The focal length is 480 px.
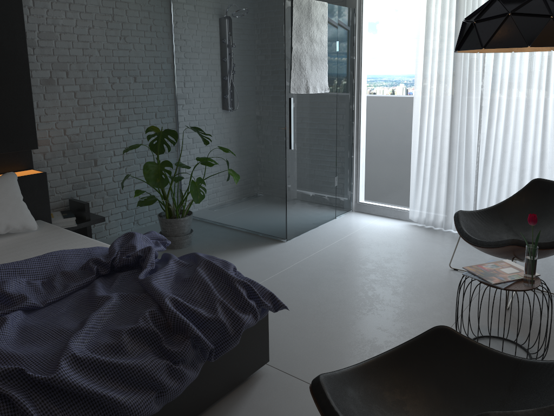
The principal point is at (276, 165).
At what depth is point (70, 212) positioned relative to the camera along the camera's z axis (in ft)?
13.0

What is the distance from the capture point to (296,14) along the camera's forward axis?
13.1 ft

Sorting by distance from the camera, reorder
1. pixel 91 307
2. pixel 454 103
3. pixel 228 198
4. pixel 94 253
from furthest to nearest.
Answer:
pixel 228 198 > pixel 454 103 > pixel 94 253 > pixel 91 307

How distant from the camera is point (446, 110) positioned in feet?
14.2

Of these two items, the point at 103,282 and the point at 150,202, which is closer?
the point at 103,282

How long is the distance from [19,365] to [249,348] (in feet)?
3.37

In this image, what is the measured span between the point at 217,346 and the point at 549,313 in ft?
7.18

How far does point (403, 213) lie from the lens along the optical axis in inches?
190

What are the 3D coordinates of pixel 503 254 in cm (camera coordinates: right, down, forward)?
(143, 56, 302)

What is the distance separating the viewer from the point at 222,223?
4739 mm

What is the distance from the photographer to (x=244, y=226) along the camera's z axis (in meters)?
4.56

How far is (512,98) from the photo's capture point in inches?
157

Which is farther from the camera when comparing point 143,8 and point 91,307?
point 143,8

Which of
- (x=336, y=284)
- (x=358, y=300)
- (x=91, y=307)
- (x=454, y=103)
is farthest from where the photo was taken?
(x=454, y=103)

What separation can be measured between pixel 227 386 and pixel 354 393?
738mm

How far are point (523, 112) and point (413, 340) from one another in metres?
2.78

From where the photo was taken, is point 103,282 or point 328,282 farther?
point 328,282

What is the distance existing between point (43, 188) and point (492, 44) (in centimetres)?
317

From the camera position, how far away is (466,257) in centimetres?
386

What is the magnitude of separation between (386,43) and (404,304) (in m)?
2.67

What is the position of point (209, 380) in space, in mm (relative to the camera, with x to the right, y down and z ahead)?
(-295, 942, 2095)

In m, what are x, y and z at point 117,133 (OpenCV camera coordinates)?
(-1.47, -0.29, 4.38)

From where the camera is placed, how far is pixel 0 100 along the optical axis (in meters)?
3.39
